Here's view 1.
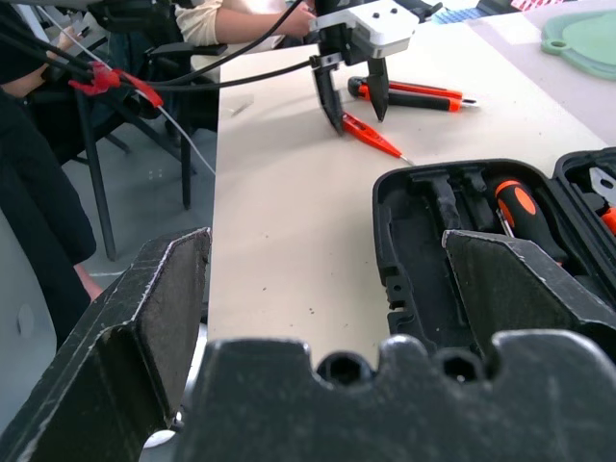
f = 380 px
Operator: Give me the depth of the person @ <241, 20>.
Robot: 90.4cm
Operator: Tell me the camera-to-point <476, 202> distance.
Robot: 30.5cm
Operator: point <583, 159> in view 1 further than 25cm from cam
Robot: Yep
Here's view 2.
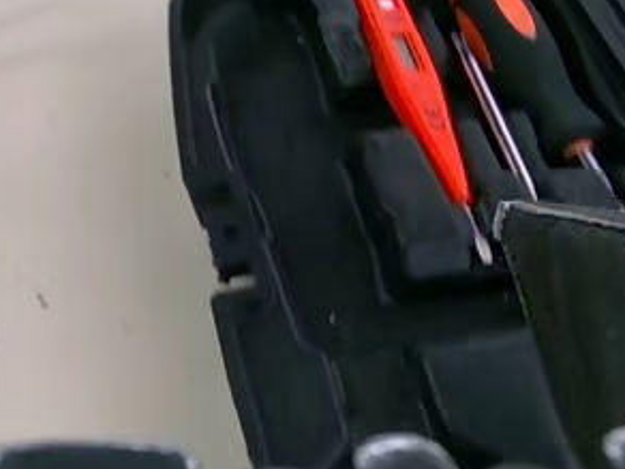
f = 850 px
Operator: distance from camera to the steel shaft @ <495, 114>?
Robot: 27.2cm
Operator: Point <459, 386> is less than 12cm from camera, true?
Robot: Nope
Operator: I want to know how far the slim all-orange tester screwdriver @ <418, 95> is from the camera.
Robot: 27.1cm
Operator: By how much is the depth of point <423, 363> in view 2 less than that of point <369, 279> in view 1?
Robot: 6.5cm
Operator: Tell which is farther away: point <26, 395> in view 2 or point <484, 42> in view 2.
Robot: Point <484, 42> in view 2
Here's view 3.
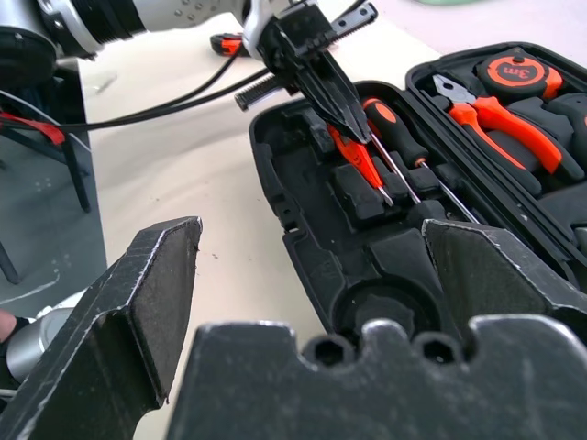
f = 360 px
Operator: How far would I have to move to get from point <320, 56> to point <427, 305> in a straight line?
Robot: 18.6cm
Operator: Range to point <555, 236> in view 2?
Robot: 9.5cm
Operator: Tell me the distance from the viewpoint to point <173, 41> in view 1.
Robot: 101.6cm
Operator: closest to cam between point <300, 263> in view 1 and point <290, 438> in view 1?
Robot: Point <290, 438> in view 1
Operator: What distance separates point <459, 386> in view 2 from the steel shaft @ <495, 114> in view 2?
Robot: 9.5cm
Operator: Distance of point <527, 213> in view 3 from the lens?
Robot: 22.5cm
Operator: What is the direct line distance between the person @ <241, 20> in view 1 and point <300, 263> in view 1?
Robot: 81.2cm
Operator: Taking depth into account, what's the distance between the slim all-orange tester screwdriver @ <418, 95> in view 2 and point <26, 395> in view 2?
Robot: 14.9cm
